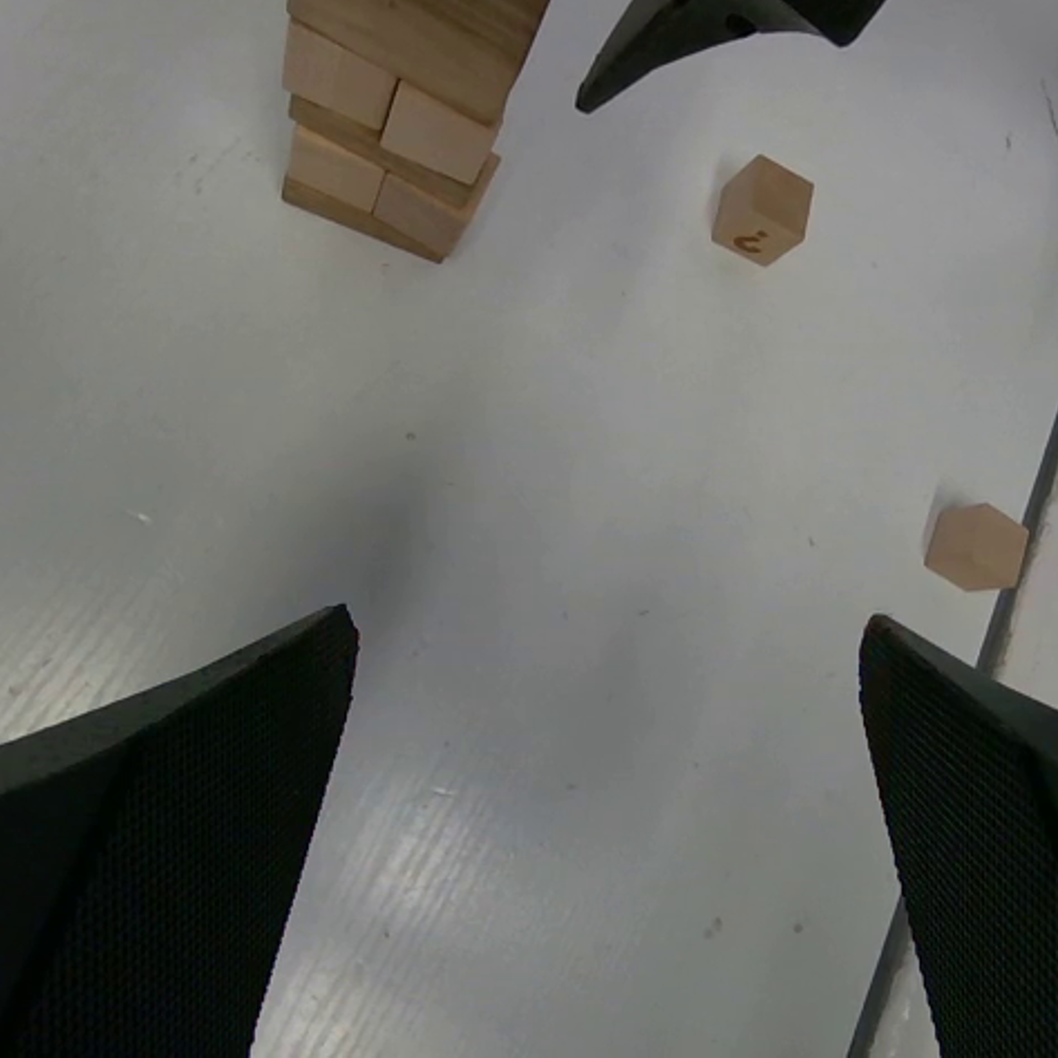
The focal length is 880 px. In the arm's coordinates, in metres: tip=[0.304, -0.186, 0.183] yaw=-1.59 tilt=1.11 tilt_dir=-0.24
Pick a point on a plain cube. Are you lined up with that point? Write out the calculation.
Plain cube: at (323, 168)
Going straight down, the gripper lands at: (417, 656)
Gap right in the picture: about -0.046 m
Gap up in the picture: about 0.156 m
Picture right, in the arm's axes = (cos(yaw), sin(yaw)) = (cos(-1.59), sin(-1.59)) = (-0.019, -1.000)
Picture up, in the arm's axes = (-sin(yaw), cos(yaw)) = (1.000, -0.019)
Move = gap right * picture right + gap up * picture up = -0.046 * (-0.019, -1.000) + 0.156 * (1.000, -0.019) = (0.157, 0.043) m
Target = tip + move = (0.304, -0.186) + (0.157, 0.043) = (0.461, -0.143) m
Length of the move = sqrt(0.157^2 + 0.043^2) = 0.163 m
Lined up (within 0.02 m)? 0.163 >= 0.02, so no
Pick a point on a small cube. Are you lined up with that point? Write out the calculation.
Small cube: at (323, 72)
Going straight down, the gripper lands at: (417, 656)
Gap right in the picture: about -0.050 m
Gap up in the picture: about 0.157 m
Picture right, in the arm's axes = (cos(yaw), sin(yaw)) = (cos(-1.59), sin(-1.59)) = (-0.019, -1.000)
Picture up, in the arm's axes = (-sin(yaw), cos(yaw)) = (1.000, -0.019)
Move = gap right * picture right + gap up * picture up = -0.050 * (-0.019, -1.000) + 0.157 * (1.000, -0.019) = (0.158, 0.047) m
Target = tip + move = (0.304, -0.186) + (0.158, 0.047) = (0.462, -0.139) m
Length of the move = sqrt(0.158^2 + 0.047^2) = 0.165 m
Lined up (within 0.02 m)? 0.165 >= 0.02, so no
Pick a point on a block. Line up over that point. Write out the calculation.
Block: at (761, 220)
Going straight down, the gripper lands at: (417, 656)
Gap right in the picture: about 0.127 m
Gap up in the picture: about 0.183 m
Picture right, in the arm's axes = (cos(yaw), sin(yaw)) = (cos(-1.59), sin(-1.59)) = (-0.019, -1.000)
Picture up, in the arm's axes = (-sin(yaw), cos(yaw)) = (1.000, -0.019)
Move = gap right * picture right + gap up * picture up = 0.127 * (-0.019, -1.000) + 0.183 * (1.000, -0.019) = (0.181, -0.130) m
Target = tip + move = (0.304, -0.186) + (0.181, -0.130) = (0.485, -0.316) m
Length of the move = sqrt(0.181^2 + (-0.130)^2) = 0.223 m
Lined up before moving (within 0.02 m)? 0.223 >= 0.02, so no
